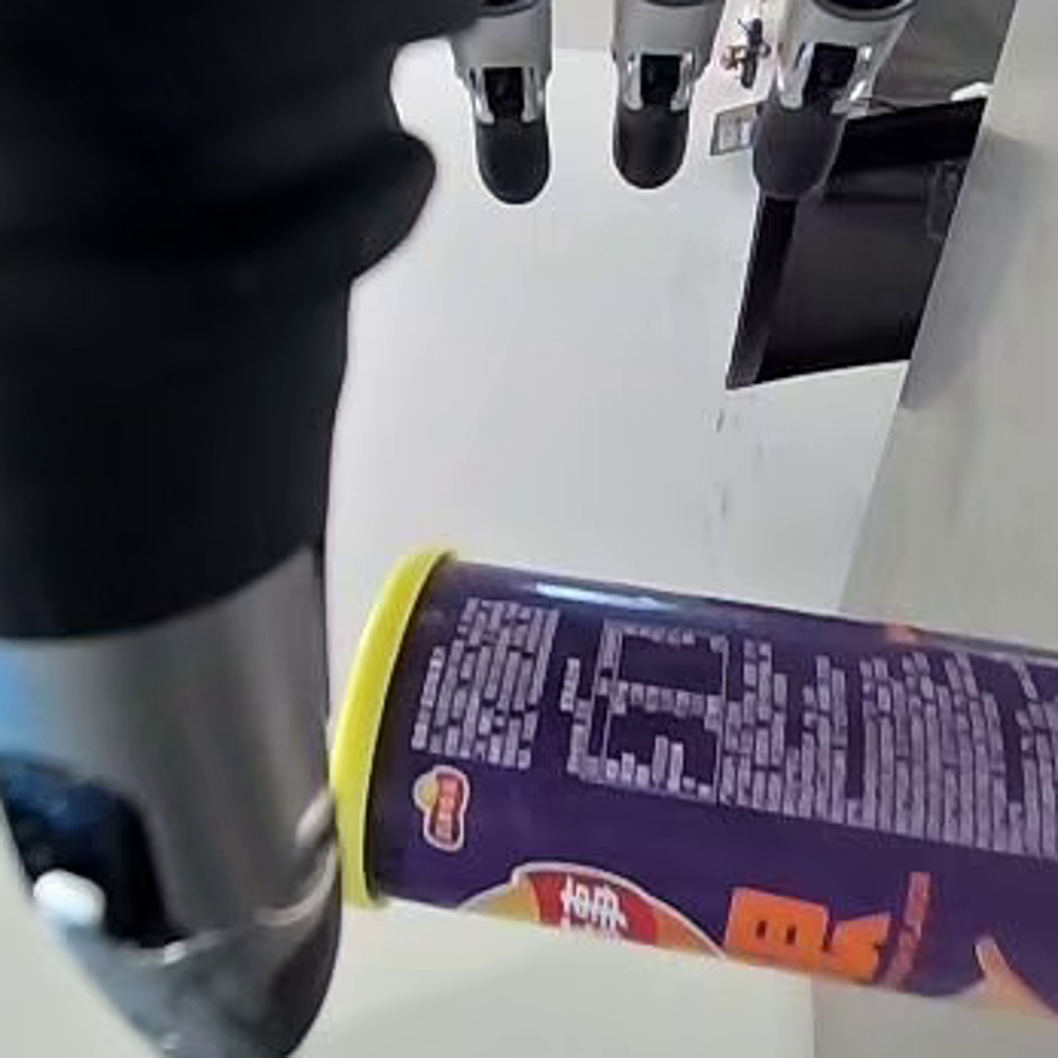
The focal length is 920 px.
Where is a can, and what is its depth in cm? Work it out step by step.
Location: (928, 769)
Endpoints: (910, 992), (962, 642)
Size in pixels = √((962 - 910)² + (992 - 642)²) = 354 px
Actual size ≈ 4.2 cm
Depth = focal length · actual size / size in pixels = 920 · 4.2 / 354 = 10.9 cm
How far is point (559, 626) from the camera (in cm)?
12.6
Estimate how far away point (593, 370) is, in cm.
106.0
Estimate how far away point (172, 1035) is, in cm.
8.1
